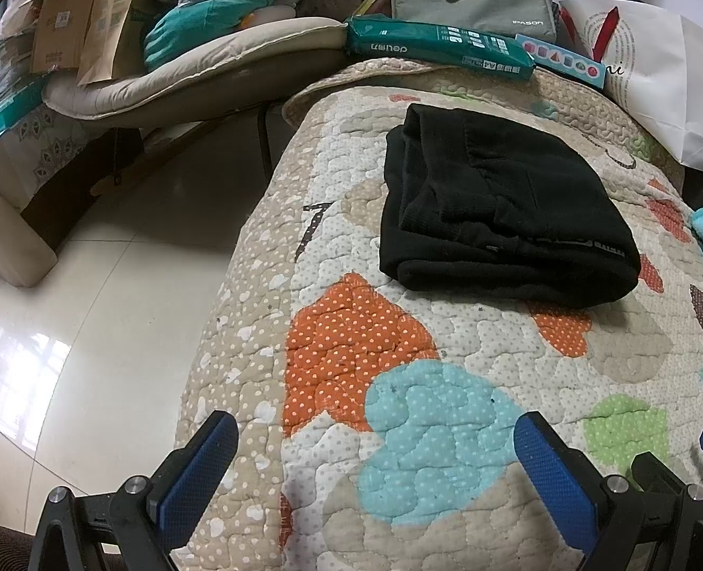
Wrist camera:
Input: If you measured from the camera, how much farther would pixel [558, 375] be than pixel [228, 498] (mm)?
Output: 35
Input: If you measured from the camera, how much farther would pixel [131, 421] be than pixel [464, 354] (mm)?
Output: 277
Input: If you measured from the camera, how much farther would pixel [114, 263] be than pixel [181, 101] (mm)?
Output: 231
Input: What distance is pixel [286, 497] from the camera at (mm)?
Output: 128
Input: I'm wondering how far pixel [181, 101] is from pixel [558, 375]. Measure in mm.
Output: 627
